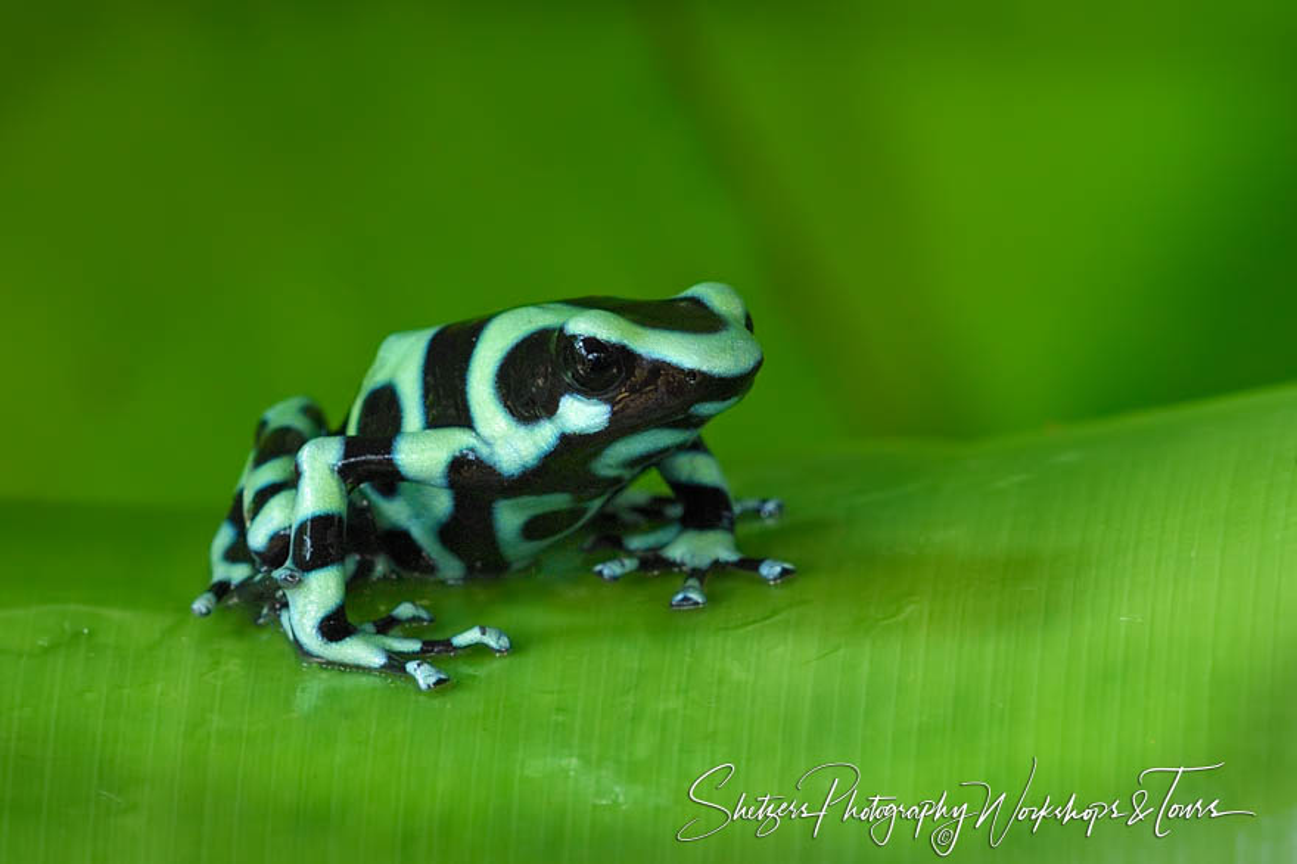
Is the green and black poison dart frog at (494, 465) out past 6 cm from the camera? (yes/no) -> Yes.
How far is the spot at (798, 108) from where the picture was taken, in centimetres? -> 13.2 cm.
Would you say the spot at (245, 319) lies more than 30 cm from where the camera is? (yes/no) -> No.
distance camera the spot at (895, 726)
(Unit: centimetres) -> 8.8 cm.
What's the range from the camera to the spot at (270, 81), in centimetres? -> 13.2 cm.
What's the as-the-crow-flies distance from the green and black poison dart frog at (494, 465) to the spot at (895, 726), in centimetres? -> 3.1 cm.
